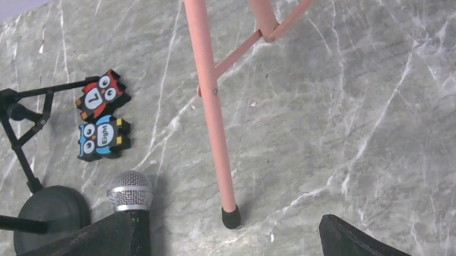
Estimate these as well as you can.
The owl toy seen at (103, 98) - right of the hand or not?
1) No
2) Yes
1

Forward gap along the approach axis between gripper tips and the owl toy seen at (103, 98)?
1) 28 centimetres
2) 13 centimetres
1

